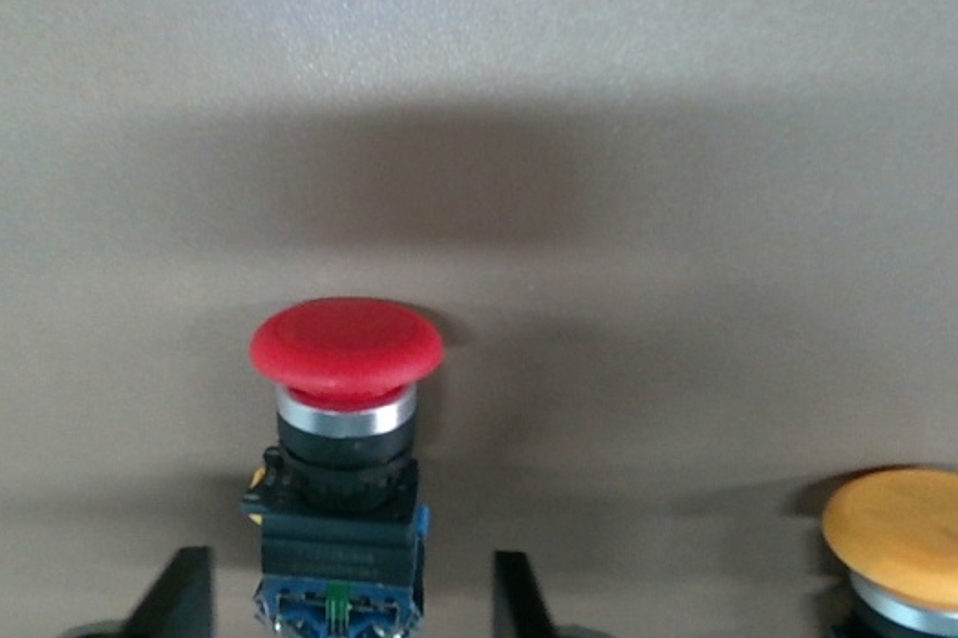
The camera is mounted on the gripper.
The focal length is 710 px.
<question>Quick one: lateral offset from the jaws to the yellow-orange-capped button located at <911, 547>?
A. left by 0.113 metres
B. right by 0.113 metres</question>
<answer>B.</answer>
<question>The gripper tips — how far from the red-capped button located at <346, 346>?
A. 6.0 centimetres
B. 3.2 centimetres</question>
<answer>A.</answer>
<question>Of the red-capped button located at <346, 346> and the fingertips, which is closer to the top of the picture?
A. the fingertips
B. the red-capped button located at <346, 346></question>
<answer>B.</answer>
